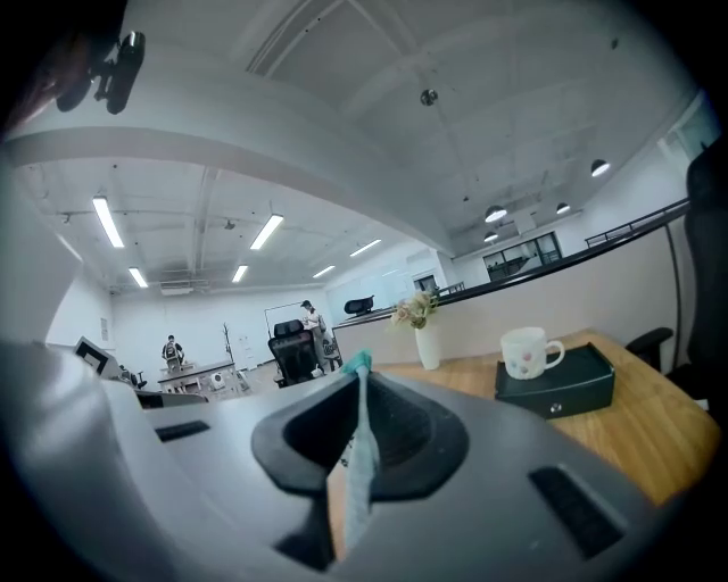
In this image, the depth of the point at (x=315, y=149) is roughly 1.266 m.
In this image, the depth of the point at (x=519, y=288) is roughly 0.484 m.
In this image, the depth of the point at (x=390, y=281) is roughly 4.900 m.
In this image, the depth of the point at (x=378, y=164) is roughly 2.276 m.
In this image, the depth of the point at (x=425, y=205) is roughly 3.808 m.
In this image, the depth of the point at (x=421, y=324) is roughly 0.620 m.
